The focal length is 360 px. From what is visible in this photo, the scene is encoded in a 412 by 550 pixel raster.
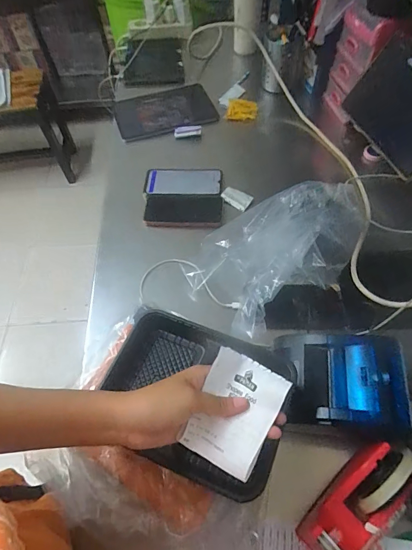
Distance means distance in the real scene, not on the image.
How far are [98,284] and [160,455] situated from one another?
348 millimetres

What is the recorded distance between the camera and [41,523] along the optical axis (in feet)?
1.282

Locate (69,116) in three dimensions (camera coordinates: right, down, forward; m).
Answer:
(-0.707, -0.819, 1.874)

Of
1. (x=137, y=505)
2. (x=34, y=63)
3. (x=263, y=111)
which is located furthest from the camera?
(x=34, y=63)

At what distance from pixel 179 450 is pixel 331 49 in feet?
3.118

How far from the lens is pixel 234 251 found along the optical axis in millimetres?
643

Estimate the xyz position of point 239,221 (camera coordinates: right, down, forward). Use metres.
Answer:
(0.065, -0.101, 0.690)

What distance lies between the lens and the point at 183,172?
0.808m

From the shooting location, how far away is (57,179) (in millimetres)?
1730

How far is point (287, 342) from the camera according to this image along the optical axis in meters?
0.530

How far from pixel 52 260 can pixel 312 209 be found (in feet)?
4.239

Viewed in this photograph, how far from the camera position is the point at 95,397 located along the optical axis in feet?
1.111

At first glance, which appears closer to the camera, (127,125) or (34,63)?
(127,125)

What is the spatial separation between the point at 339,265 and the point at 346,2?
2.068 ft

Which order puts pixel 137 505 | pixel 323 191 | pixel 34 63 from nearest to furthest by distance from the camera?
pixel 137 505 → pixel 323 191 → pixel 34 63

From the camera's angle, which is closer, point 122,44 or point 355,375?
point 355,375

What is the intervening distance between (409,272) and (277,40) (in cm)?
68.4

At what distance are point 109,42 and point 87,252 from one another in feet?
3.182

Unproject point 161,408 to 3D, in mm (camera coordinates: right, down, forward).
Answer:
(-40, 121, 328)

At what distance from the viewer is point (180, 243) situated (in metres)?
0.706

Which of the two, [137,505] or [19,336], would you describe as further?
[19,336]

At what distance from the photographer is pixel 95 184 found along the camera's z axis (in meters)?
1.716

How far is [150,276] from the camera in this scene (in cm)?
68.9
